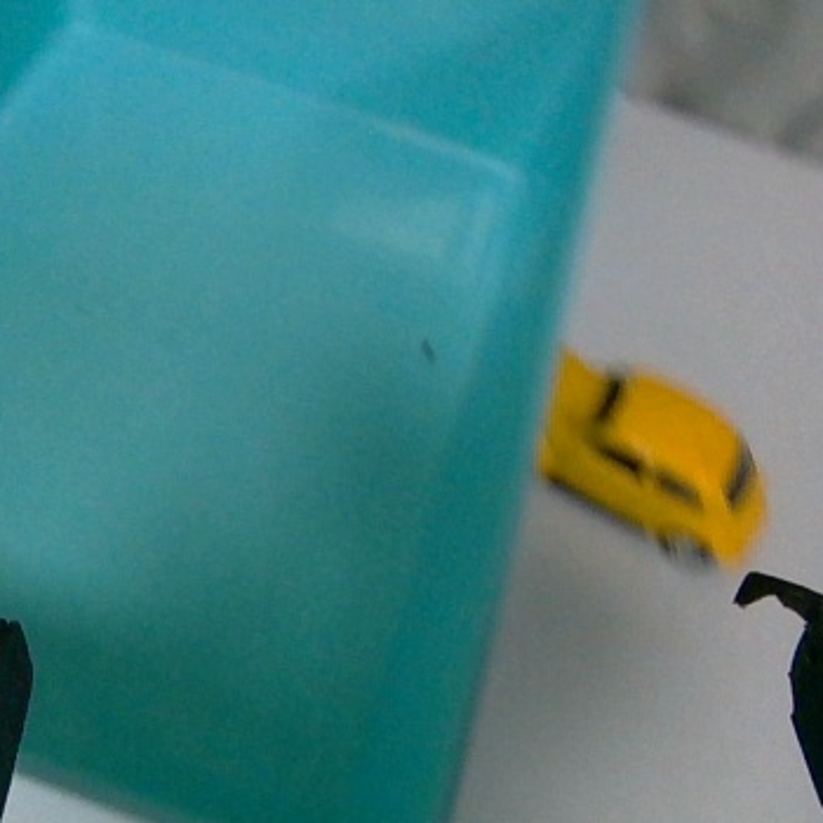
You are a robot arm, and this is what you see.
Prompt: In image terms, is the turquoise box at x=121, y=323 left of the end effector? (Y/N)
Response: Y

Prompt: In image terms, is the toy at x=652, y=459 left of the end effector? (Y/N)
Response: N

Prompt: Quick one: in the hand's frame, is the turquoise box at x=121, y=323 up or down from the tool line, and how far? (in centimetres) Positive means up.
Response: -7.5

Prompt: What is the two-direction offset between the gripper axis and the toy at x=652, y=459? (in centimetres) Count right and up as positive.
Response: (10.7, -9.5)

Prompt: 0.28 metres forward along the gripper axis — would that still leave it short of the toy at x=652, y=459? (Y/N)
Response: N

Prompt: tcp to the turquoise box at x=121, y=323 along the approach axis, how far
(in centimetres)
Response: 25.5

